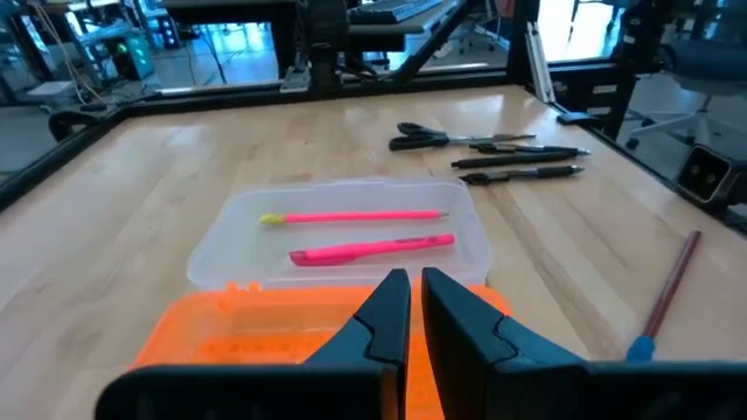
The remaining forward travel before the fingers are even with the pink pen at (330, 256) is 18 cm.
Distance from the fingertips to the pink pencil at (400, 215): 25 cm.
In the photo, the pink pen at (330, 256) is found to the left of the gripper.
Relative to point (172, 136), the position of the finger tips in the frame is lower.
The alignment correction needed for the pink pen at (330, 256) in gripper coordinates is 5 cm left and 8 cm down.
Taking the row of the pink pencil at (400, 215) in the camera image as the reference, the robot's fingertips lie below it.
